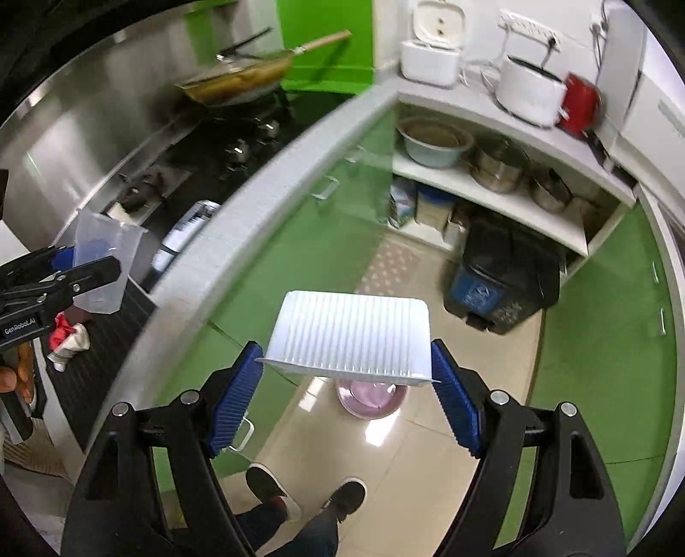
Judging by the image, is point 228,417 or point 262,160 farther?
point 262,160

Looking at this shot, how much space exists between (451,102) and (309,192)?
1.786 ft

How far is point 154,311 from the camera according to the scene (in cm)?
30.7

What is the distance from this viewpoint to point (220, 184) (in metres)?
0.431

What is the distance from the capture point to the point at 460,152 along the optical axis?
860 mm

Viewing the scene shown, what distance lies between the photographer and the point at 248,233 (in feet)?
1.205

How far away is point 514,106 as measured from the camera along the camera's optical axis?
0.555 metres

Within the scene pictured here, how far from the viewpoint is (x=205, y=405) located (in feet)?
0.232

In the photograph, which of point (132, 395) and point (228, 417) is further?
point (132, 395)

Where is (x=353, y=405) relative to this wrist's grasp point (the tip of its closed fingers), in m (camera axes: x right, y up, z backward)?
(0.035, -0.382, -0.662)

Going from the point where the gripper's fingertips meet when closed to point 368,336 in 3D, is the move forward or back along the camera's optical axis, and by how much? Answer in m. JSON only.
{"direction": "back", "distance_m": 0.022}

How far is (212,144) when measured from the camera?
528 mm

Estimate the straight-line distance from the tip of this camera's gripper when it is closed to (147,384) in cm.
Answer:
30.3

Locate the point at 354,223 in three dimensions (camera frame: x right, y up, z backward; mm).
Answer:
(36, 166, -794)

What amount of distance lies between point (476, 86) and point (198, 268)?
42.75 inches

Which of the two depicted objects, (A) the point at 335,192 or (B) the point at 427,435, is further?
(B) the point at 427,435

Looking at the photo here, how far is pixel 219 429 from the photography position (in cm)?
6.6

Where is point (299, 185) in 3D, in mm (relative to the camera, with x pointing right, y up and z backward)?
(-73, 156, -426)

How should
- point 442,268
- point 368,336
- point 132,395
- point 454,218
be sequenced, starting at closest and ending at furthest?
point 368,336 < point 132,395 < point 454,218 < point 442,268

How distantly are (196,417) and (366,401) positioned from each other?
87.1 centimetres

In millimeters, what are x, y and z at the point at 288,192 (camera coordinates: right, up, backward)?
(-88, 139, -410)

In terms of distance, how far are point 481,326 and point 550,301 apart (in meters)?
0.370

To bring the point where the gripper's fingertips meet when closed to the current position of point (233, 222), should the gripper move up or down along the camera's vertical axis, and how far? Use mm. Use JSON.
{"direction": "up", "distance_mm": 123}

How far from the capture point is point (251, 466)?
0.786 meters

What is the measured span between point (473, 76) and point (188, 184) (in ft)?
3.459

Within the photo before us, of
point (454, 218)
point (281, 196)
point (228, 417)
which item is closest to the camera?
point (228, 417)

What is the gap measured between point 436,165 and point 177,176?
90.9cm
